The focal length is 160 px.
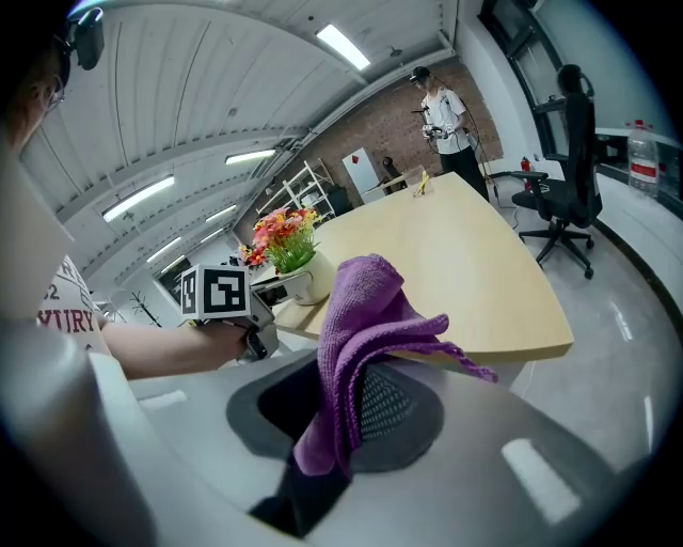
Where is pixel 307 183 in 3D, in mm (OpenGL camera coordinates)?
(-868, 2631, -4430)

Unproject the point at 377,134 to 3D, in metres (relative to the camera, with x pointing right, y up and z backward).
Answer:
(0.929, 3.156, -2.992)

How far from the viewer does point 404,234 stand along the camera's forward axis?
1.252 feet

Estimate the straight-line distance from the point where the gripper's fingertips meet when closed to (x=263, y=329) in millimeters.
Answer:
148

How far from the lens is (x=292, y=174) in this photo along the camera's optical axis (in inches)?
185.28

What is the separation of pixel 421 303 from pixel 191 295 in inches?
11.36

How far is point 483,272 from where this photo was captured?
0.167 m

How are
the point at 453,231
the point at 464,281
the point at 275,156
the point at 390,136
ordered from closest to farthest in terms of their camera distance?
the point at 464,281
the point at 453,231
the point at 390,136
the point at 275,156

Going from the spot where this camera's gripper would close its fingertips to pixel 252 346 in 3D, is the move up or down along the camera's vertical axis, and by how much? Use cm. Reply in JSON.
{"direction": "down", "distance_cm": 5.5}

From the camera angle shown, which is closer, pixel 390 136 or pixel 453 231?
pixel 453 231

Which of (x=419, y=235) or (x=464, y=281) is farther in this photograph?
(x=419, y=235)

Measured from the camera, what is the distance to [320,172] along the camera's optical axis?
13.853ft

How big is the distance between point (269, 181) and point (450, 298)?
6115 millimetres

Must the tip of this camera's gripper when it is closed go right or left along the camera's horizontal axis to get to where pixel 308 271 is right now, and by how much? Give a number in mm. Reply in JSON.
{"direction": "left", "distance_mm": 45}

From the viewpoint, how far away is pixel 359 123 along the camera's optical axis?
2.993m

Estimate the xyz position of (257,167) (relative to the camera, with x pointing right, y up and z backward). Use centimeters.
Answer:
(-237.6, 312.4, -406.4)

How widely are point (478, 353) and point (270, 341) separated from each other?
0.262m

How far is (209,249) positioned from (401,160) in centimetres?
688.1

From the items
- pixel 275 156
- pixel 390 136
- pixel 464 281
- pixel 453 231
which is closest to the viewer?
pixel 464 281

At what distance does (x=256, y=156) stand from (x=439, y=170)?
402.7 cm

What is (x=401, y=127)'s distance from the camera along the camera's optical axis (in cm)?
266.7

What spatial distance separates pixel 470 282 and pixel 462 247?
8.9 cm

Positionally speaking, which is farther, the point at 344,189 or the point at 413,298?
the point at 344,189

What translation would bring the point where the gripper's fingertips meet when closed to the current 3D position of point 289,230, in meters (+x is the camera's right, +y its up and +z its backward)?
(-0.084, 0.132, -0.192)

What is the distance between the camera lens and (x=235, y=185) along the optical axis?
13.325ft

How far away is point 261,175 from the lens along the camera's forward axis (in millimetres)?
4398

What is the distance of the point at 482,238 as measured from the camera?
0.213 metres
